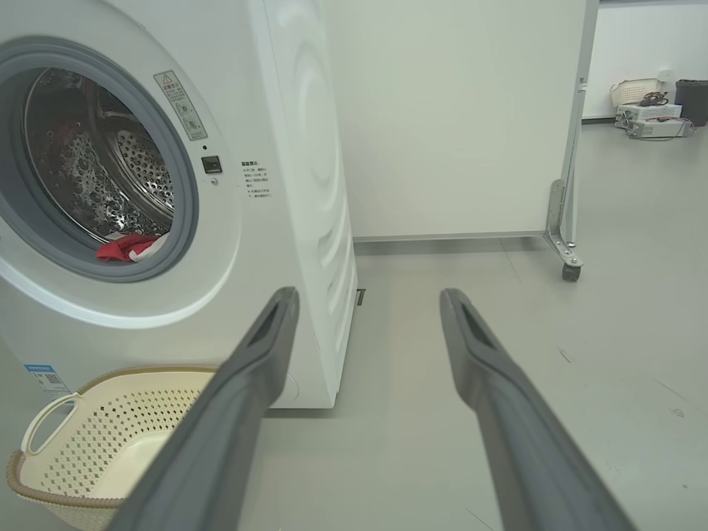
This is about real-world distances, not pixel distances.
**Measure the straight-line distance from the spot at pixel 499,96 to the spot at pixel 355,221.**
53.0 centimetres

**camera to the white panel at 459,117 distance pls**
101.6 centimetres

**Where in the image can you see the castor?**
571,271

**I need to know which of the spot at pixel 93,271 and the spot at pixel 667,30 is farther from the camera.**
the spot at pixel 667,30

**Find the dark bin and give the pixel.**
698,100

